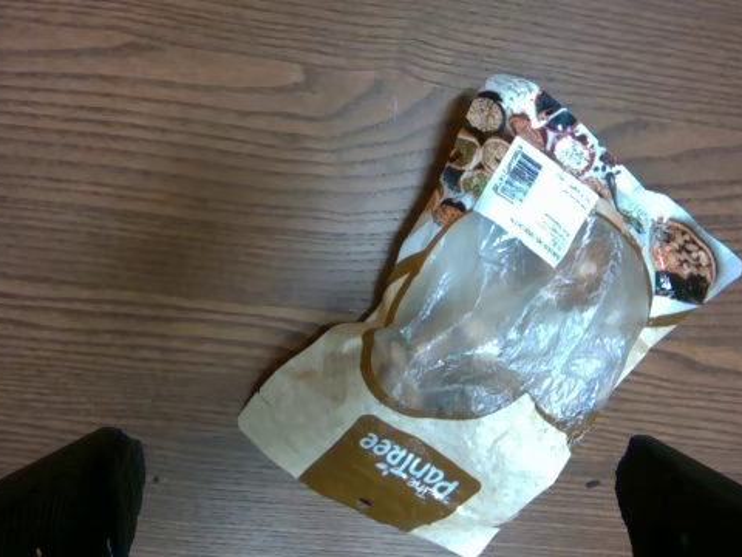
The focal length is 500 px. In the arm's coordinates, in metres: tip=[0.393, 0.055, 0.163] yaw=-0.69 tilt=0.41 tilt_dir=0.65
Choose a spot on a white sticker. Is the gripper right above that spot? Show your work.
White sticker: at (537, 201)
Spot straight below the gripper: (342, 327)
Error right in the picture ≈ 0.081 m
Error up in the picture ≈ 0.062 m
Picture right, in the arm's axes = (cos(yaw), sin(yaw)) = (cos(-0.69), sin(-0.69)) = (0.771, -0.637)
Picture up, in the arm's axes = (-sin(yaw), cos(yaw)) = (0.637, 0.771)
Move = error right × picture right + error up × picture up = 0.081 × (0.771, -0.637) + 0.062 × (0.637, 0.771) = (0.102, -0.004) m
Goal = tip + move = (0.393, 0.055) + (0.102, -0.004) = (0.495, 0.051) m
Length of the move = √(0.102² + (-0.004)²) = 0.102 m
Lined up (within 0.02 m)? 0.102 ≥ 0.02, so no
